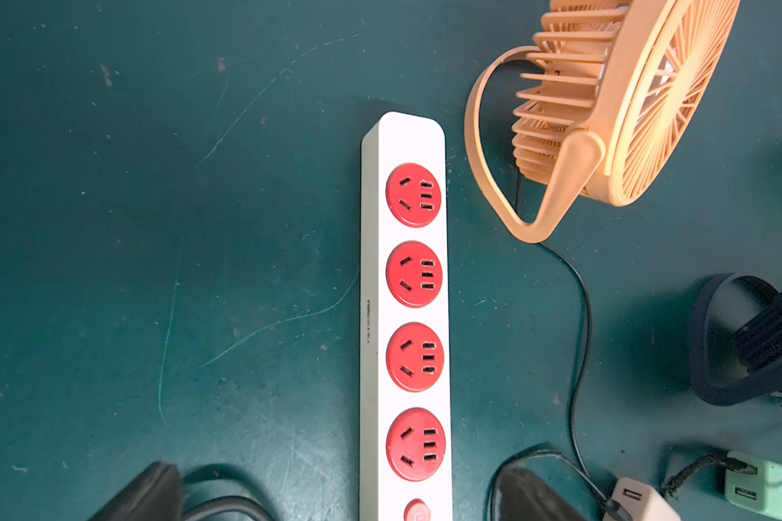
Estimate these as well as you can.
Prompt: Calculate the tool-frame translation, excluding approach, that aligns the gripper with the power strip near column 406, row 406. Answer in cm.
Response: Right 3.5 centimetres, down 5.9 centimetres

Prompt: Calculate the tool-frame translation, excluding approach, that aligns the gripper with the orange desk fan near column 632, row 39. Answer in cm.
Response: Right 13.3 centimetres, up 10.4 centimetres

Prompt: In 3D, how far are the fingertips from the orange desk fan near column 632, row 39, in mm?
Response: 214 millimetres

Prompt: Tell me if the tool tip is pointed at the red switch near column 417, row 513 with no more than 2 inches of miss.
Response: No

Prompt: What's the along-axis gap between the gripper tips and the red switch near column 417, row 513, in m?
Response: 0.058 metres

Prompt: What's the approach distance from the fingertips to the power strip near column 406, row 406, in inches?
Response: 3.4 inches

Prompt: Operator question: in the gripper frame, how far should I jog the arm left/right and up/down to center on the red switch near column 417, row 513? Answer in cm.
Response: Right 4.0 centimetres, down 10.2 centimetres

